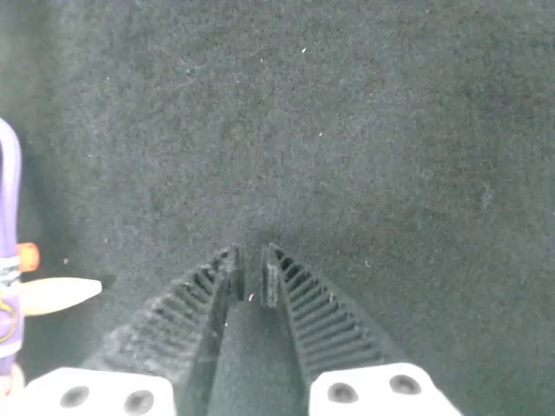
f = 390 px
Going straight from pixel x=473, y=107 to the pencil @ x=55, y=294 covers 18.1 cm.
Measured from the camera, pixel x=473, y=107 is 16.1 cm away.
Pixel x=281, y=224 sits 16.0 cm from the camera.
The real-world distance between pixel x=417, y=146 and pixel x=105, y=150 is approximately 12.7 cm.
